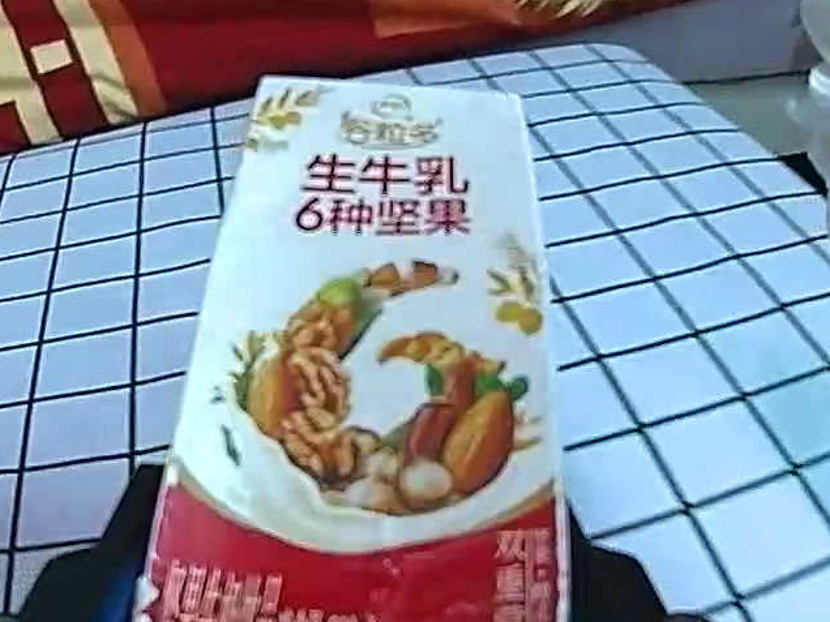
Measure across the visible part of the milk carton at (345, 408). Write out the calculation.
Actual size: about 4.9 cm
Edges: (181, 396), (553, 424)
Apparent size = sqrt((553 - 181)^2 + (424 - 396)^2) = 373 px
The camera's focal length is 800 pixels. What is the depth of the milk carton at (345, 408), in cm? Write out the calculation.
Depth = focal length * actual size / apparent size = 800 * 4.9 / 373 = 10.5 cm
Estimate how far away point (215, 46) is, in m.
0.525
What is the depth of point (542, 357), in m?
0.106
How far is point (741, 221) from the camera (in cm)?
35.8
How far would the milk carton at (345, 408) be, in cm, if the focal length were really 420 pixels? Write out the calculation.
Depth = focal length * actual size / apparent size = 420 * 4.9 / 373 = 5.5 cm
